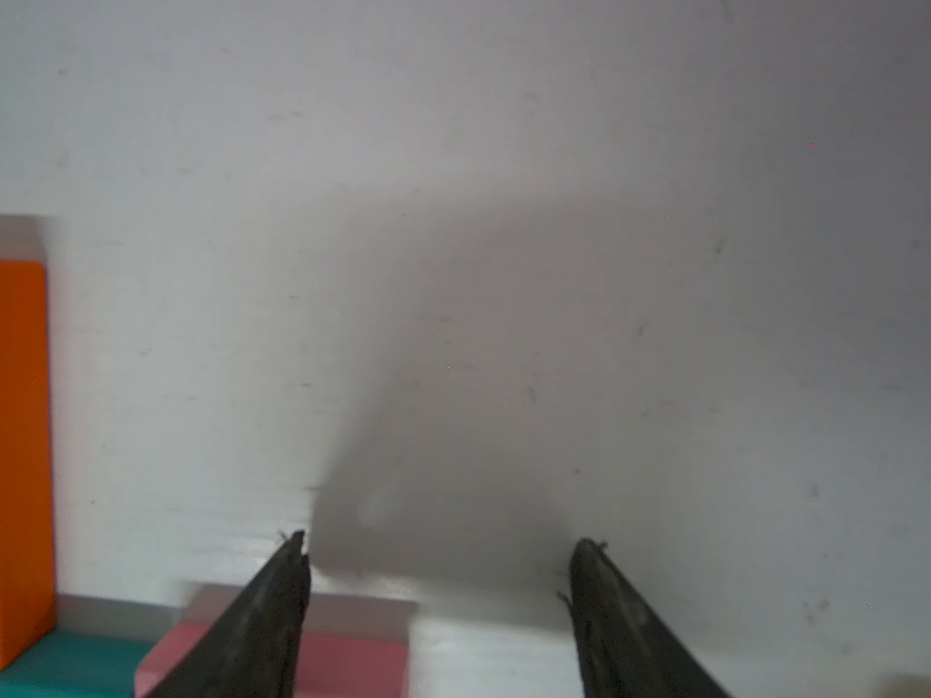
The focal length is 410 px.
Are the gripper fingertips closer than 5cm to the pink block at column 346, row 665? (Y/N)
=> Y
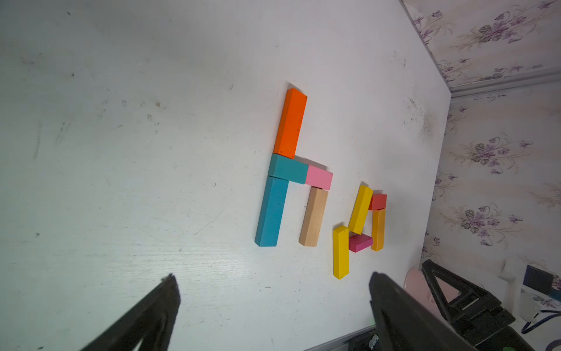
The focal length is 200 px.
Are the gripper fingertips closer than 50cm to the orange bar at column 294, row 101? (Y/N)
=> Y
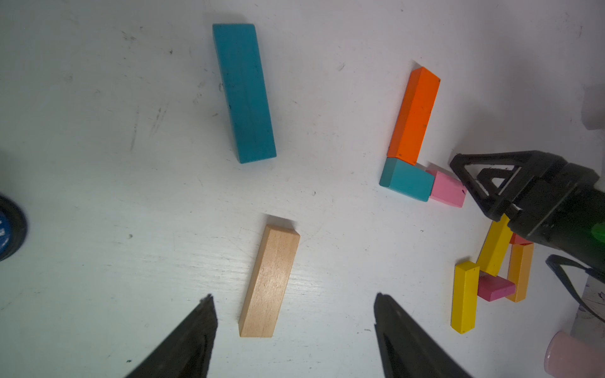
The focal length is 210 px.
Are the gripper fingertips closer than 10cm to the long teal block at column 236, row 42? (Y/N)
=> N
